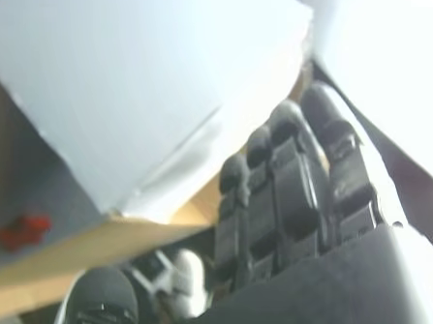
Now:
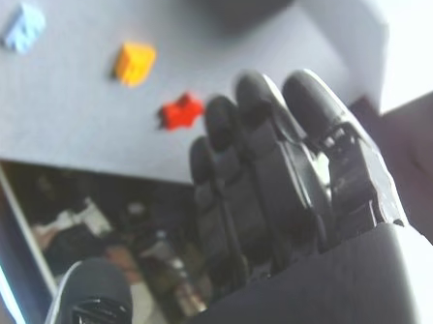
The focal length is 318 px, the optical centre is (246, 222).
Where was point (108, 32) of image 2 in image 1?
out of view
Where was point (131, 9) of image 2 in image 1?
out of view
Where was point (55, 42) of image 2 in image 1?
out of view
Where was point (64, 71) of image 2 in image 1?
out of view
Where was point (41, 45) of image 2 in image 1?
out of view
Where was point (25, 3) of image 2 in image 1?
out of view
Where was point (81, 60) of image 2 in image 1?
out of view
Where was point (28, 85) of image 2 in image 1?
out of view
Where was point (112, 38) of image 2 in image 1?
out of view
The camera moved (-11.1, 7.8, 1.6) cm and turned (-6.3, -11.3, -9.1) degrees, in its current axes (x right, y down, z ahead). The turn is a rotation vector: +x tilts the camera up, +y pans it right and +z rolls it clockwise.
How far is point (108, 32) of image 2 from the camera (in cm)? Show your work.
Same point in image 1: out of view, so can't triangulate
Depth ≈ 28.0 cm
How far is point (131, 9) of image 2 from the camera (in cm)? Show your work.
Same point in image 1: out of view, so can't triangulate
Depth ≈ 27.1 cm
